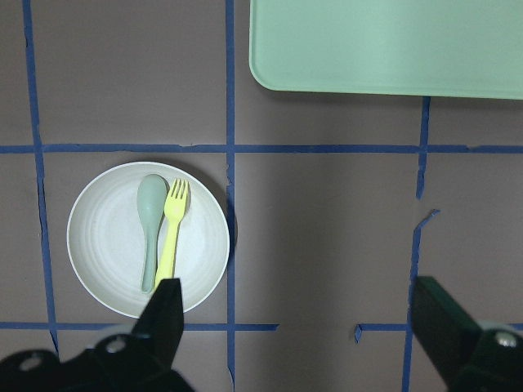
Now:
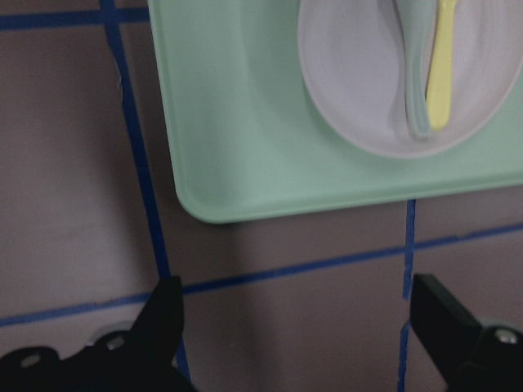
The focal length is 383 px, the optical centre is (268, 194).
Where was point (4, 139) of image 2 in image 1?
out of view
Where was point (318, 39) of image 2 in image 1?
out of view
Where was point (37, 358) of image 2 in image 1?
on the gripper
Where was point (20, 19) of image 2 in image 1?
out of view
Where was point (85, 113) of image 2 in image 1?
out of view
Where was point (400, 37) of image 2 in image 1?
out of view
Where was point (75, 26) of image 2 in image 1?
out of view
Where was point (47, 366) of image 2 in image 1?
on the gripper
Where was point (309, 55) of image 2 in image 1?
out of view
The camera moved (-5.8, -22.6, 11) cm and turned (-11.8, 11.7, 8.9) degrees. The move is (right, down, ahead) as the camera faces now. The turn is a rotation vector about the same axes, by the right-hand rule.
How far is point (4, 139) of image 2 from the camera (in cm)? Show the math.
Same point in image 1: out of view, so can't triangulate
Depth ≈ 25.8 cm
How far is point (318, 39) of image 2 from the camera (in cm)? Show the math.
Same point in image 1: out of view, so can't triangulate
Depth ≈ 27.9 cm
